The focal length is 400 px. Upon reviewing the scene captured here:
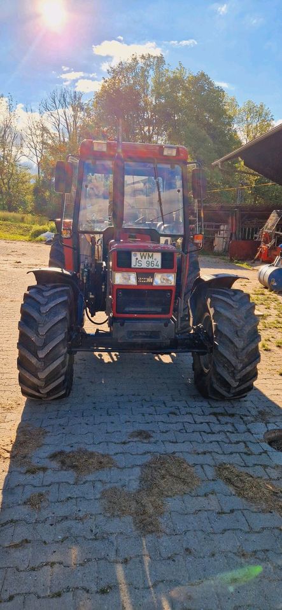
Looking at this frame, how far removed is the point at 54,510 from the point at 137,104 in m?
33.4

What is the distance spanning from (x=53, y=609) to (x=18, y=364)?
1.98 metres

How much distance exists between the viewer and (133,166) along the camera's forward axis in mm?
4395

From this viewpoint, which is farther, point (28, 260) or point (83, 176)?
point (28, 260)

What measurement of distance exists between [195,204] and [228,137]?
89.3ft

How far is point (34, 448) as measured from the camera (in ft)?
10.3

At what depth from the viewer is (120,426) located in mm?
3510

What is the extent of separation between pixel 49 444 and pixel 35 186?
40679 millimetres

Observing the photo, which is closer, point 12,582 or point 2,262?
point 12,582

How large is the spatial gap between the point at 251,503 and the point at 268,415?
132 cm

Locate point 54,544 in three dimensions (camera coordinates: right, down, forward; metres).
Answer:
(-0.49, 1.35, 2.25)

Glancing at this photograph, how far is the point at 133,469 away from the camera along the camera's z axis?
2.93 metres

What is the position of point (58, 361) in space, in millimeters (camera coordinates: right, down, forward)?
(-723, 492, 3475)

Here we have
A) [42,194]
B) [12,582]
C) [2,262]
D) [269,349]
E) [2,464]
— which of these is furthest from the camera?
[42,194]

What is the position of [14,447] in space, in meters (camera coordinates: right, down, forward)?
(-1.00, 1.13, 3.16)

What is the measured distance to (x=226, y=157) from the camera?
758 centimetres

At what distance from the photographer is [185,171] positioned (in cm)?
459

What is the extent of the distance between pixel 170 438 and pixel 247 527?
103 cm

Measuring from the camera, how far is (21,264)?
1340cm

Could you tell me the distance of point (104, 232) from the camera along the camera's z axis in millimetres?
4438

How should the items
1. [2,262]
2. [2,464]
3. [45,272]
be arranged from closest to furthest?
[2,464]
[45,272]
[2,262]

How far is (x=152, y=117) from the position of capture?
31000mm

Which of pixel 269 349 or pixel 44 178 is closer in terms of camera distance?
pixel 269 349
